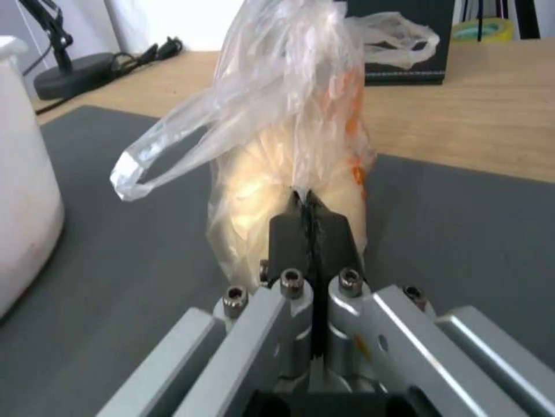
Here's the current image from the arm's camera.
- How far do you reckon the surface at (425, 284) is from the surface at (200, 246)? (in millimetres) No need to be exact. Tell me briefly.
- My estimate is 123 millimetres.
- Tell me how far into the scene the surface at (300, 73) sits, measured from the camera. (in millimetres) No need to be exact. Tell me briefly.
- Depth: 131 millimetres.
- Which object, the surface at (528, 186) or the surface at (266, 182), has more distance to the camera? Tell me briefly.
- The surface at (528, 186), it's more distant.
- Camera-wise, the surface at (425, 284) or the surface at (155, 296), which is closer? Tell me briefly.
- That would be the surface at (425, 284).
